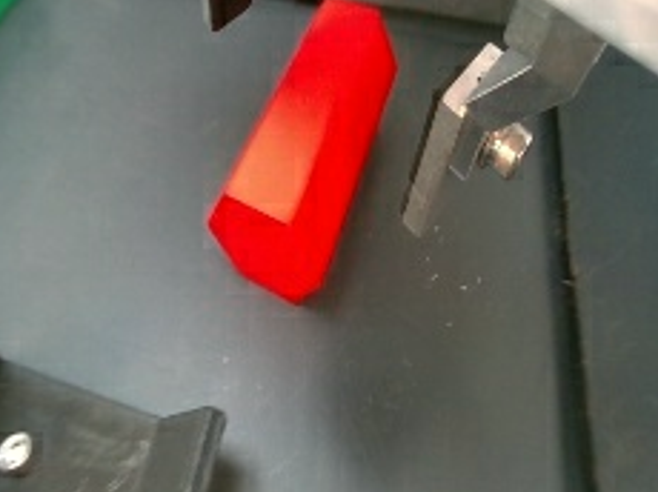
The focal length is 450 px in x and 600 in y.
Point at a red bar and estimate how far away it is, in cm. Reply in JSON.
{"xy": [284, 207], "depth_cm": 16.0}
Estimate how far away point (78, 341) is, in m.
0.187
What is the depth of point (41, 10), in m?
0.301
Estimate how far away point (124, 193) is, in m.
0.223
